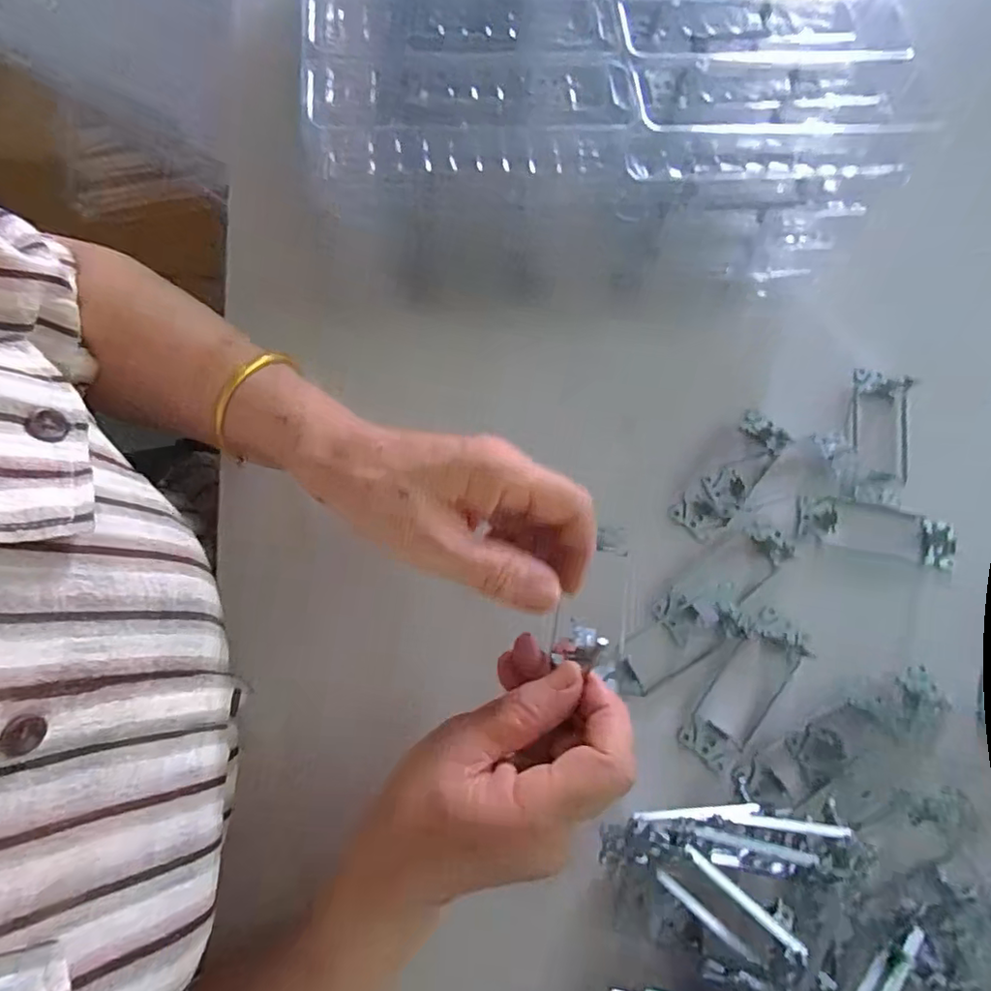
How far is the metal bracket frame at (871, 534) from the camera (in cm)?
38.4
